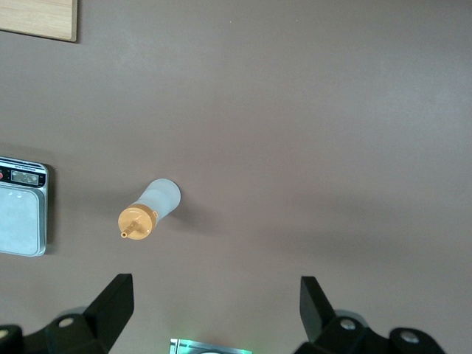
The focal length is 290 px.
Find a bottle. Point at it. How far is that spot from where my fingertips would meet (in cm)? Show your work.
Where the fingertips would meet: at (218, 282), depth ≈ 16.4 cm
Bottle: at (159, 199), depth ≈ 49.7 cm
Ahead = object depth − fingertip depth = 49.7 − 16.4 = 33.3 cm
Right of the fingertips ≈ -12.5 cm
Down from the fingertips ≈ -2.3 cm
Straight-line distance = √(ahead² + right² + down²) = √(33.3² + (-12.5)² + (-2.3)²) = 35.6 cm
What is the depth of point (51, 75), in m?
0.541
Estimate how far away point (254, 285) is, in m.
0.630
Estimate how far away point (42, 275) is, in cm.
63.9
